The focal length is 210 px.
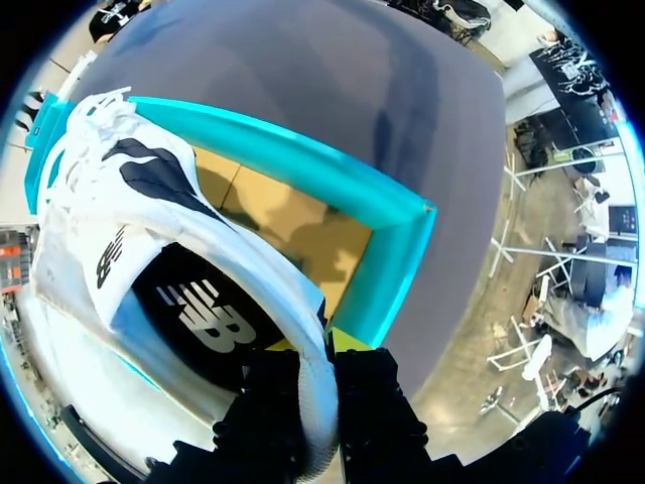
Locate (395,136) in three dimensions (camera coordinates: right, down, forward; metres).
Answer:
(0.120, -0.178, 0.296)

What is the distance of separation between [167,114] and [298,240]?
240 millimetres

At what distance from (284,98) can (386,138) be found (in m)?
0.176

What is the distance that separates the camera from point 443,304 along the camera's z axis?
315mm

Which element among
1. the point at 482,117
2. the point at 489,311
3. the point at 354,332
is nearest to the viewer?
the point at 354,332

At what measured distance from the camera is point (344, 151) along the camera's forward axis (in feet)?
0.956

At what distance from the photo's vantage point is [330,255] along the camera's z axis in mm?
292

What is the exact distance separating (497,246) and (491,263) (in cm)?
13.9

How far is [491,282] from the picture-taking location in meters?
1.166

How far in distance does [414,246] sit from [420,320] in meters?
0.213

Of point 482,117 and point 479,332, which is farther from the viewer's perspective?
point 479,332

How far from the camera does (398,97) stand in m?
0.293

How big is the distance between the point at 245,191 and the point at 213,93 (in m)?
0.212

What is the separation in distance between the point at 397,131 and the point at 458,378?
181.2cm

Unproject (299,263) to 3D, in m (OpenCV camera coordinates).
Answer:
(-0.029, 0.023, 0.290)

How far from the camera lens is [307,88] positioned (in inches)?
11.08

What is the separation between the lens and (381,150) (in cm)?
29.5

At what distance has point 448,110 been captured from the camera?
0.302m

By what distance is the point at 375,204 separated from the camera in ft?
0.667

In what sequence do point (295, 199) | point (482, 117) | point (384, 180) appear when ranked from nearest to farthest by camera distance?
point (384, 180), point (295, 199), point (482, 117)

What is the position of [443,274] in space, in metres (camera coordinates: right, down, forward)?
(0.205, 0.046, 0.312)

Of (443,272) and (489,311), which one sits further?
(489,311)
